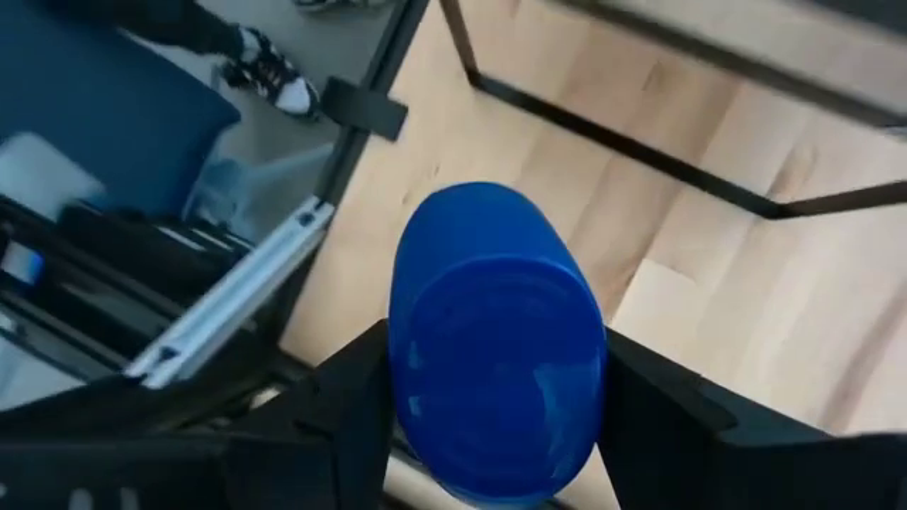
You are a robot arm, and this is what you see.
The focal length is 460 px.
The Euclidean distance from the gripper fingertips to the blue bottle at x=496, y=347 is 3 cm.
